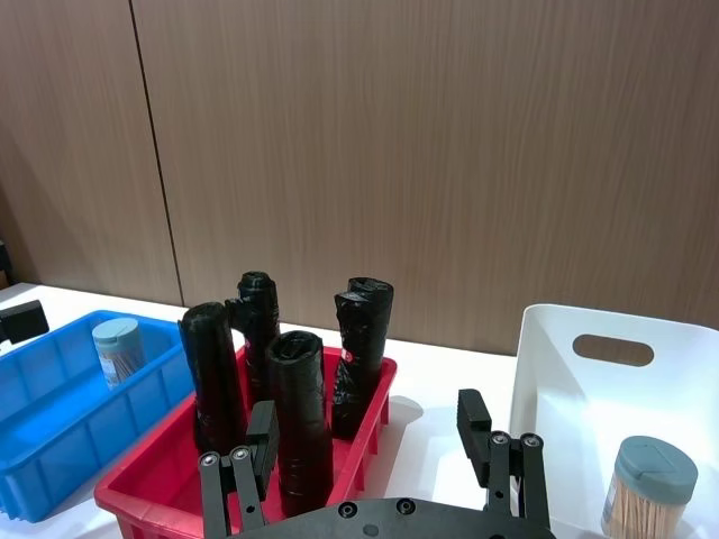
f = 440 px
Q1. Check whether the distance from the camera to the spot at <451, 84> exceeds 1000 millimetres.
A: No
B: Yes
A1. A: No

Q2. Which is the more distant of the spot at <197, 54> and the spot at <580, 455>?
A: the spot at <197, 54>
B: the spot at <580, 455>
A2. A: the spot at <197, 54>

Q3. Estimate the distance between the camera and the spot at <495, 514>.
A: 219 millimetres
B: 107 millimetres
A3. B: 107 millimetres

